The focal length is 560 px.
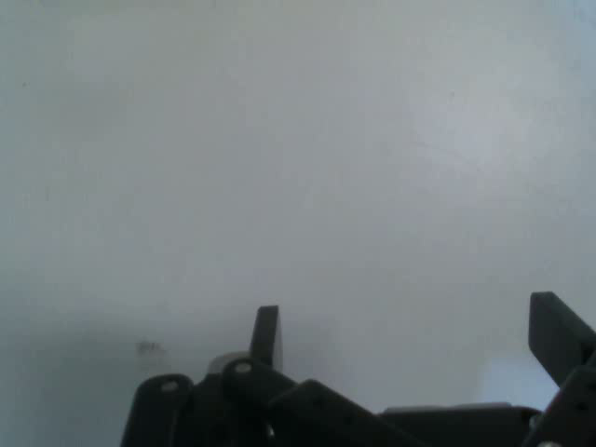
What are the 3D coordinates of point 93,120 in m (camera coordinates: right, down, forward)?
(-0.118, -0.059, 0.327)

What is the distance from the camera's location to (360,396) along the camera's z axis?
1.115ft

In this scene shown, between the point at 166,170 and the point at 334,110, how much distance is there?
0.346 ft

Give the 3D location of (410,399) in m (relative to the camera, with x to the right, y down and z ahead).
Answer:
(0.067, 0.107, 0.341)

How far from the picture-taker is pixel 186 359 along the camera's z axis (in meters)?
0.333

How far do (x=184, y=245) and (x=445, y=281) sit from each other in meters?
0.158

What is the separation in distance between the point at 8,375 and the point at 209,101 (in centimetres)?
19.6

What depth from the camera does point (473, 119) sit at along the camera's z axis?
0.340 metres

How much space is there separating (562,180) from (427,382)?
0.147 metres

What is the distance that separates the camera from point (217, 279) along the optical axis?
333 mm

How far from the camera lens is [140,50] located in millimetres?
327

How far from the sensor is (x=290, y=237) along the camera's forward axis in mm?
335

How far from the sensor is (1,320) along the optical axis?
0.326 meters

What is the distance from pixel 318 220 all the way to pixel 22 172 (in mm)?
172

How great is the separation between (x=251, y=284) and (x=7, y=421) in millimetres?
160

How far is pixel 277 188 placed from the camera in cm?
33.4

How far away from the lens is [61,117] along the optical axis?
0.326 m

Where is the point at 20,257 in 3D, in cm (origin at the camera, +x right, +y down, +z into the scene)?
(-15.9, 2.0, 32.6)
